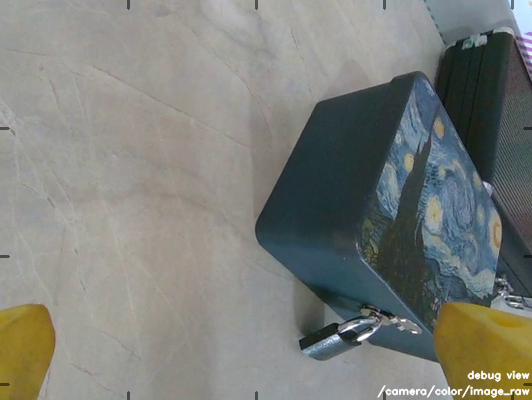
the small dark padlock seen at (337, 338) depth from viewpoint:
0.236 m
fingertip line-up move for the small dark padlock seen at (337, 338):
right 0.060 m / down 0.119 m
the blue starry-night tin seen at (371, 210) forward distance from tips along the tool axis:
0.091 m
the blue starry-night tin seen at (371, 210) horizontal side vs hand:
right
